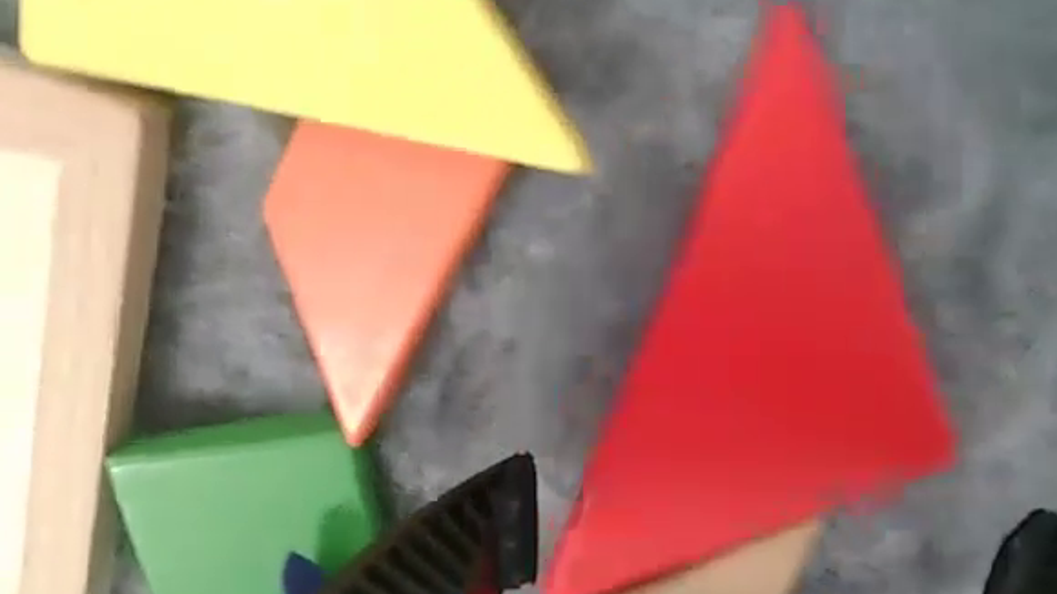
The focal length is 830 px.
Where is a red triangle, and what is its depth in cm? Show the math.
Pixel: (764, 337)
Edge pixels: (658, 303), (947, 419)
Span in the image = √((947 - 658)² + (419 - 303)²) = 311 px
Actual span ≈ 4.5 cm
Distance from the camera = focal length · actual span / span in the image = 830 · 4.5 / 311 = 12.0 cm
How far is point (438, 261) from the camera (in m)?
0.108
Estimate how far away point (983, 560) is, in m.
0.134
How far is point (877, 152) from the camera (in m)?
0.113
